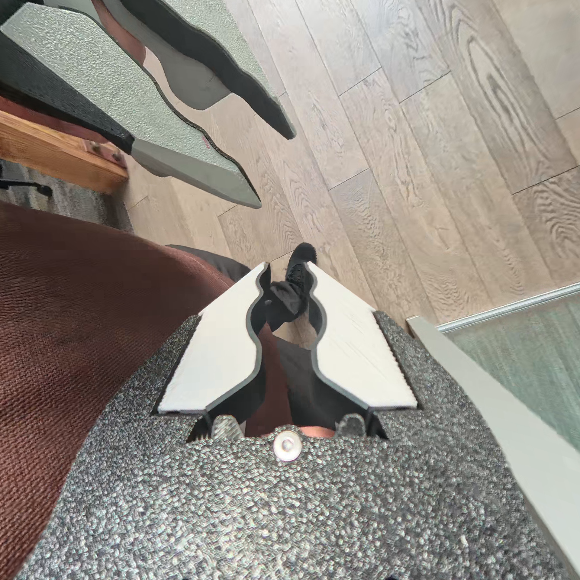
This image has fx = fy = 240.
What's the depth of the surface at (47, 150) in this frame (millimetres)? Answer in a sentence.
From the viewpoint of this photo, the surface at (47, 150) is 1010 mm away.
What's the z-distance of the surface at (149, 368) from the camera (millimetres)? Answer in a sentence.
The surface at (149, 368) appears at a camera distance of 73 mm.
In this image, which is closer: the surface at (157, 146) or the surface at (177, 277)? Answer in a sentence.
Comparing the surface at (157, 146) with the surface at (177, 277), the nearer to the camera is the surface at (157, 146).
